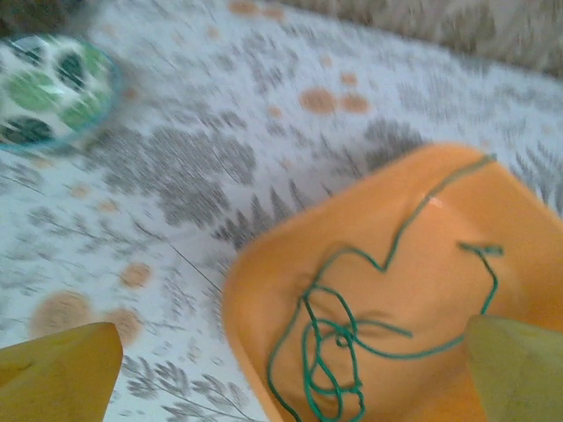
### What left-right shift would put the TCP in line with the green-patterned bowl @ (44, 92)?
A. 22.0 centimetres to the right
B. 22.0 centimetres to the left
B

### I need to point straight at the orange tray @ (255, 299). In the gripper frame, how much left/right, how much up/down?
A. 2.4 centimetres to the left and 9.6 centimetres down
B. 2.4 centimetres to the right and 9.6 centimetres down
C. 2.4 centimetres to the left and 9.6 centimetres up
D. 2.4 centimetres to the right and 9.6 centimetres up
A

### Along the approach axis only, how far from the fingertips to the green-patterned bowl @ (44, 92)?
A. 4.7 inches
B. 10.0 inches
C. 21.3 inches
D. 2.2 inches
B

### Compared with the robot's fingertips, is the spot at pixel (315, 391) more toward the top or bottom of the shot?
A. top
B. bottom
B

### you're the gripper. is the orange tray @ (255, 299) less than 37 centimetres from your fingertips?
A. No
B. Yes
B

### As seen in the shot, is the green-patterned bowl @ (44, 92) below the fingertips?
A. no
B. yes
A

